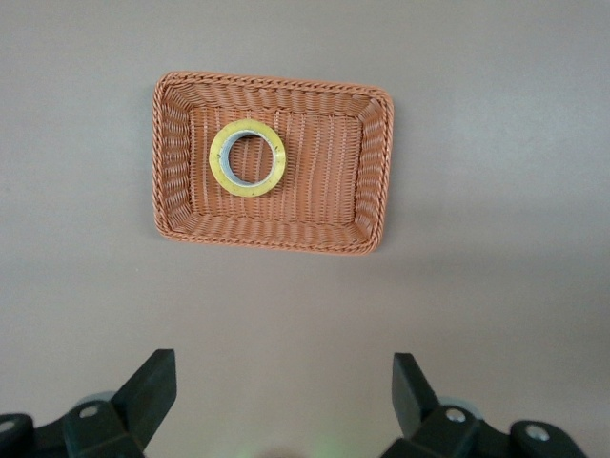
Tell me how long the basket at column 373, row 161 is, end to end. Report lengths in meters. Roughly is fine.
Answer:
Roughly 0.35m at its longest.
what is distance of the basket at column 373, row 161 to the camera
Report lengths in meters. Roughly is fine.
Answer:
0.56m.
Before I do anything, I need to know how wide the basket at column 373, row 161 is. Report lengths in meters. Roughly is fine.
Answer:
Close to 0.24m.
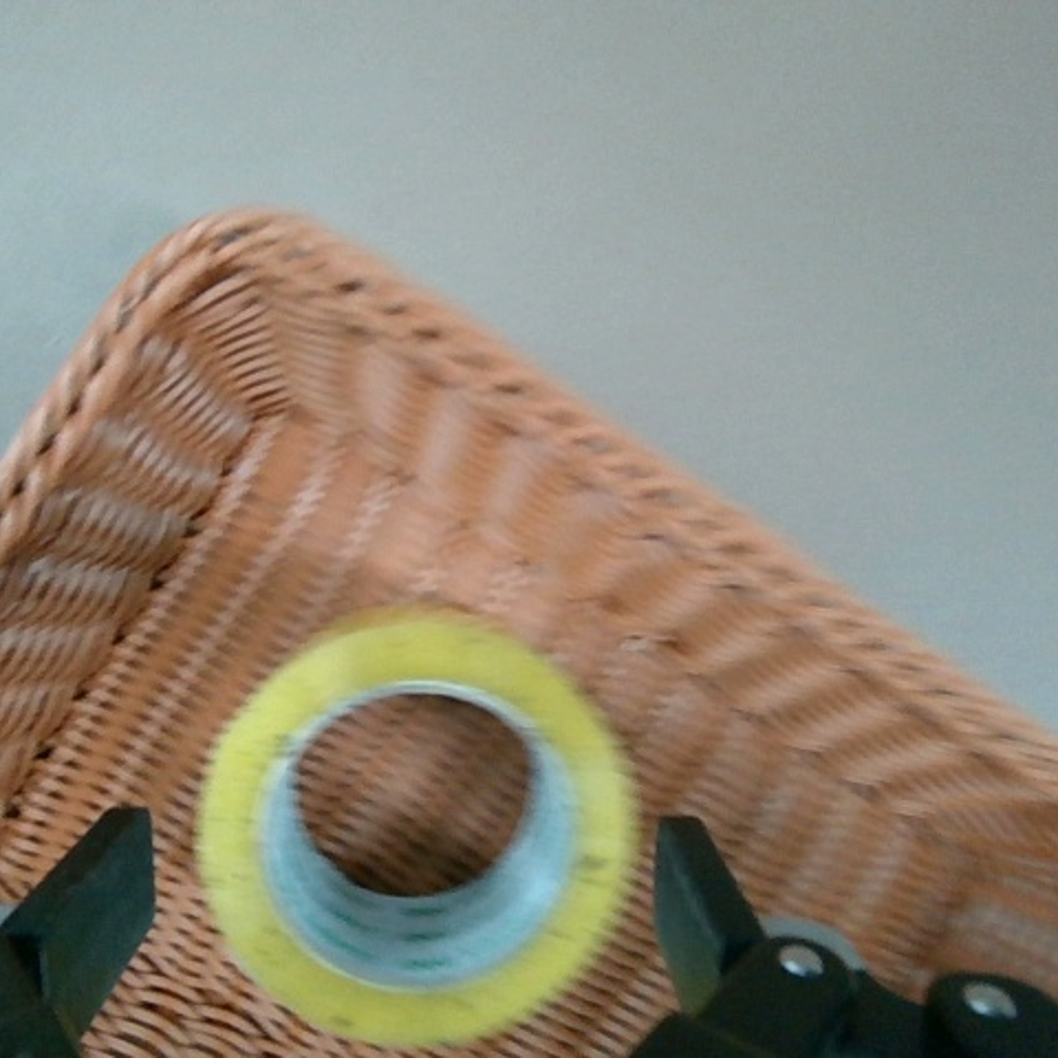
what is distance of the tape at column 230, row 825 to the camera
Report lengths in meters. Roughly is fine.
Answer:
0.22m.
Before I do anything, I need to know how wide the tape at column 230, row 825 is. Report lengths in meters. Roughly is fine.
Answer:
Close to 0.11m.
